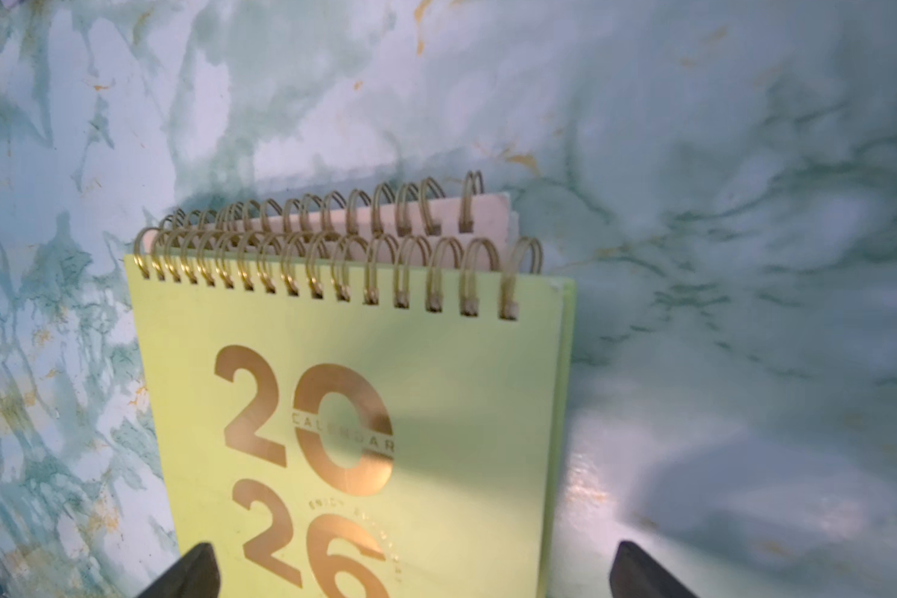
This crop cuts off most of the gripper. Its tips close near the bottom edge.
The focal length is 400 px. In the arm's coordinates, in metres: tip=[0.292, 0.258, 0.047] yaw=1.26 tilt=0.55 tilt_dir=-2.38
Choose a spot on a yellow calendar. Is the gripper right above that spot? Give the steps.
Yellow calendar: pixel (354, 369)
Spot straight below the gripper: (435, 523)
Offset right in the image: about -0.023 m
Offset up in the image: about 0.039 m
Image right, in the arm's axes = (cos(yaw), sin(yaw)) = (cos(1.26), sin(1.26)) = (0.306, 0.952)
Image up, in the arm's axes = (-sin(yaw), cos(yaw)) = (-0.952, 0.306)
Move = offset right * image right + offset up * image up = -0.023 * (0.306, 0.952) + 0.039 * (-0.952, 0.306) = (-0.044, -0.010) m
New position = tip + move = (0.292, 0.258) + (-0.044, -0.010) = (0.248, 0.248) m
Length of the move = sqrt((-0.044)^2 + (-0.010)^2) = 0.045 m
Lined up (within 0.02 m)? 0.045 >= 0.02, so no
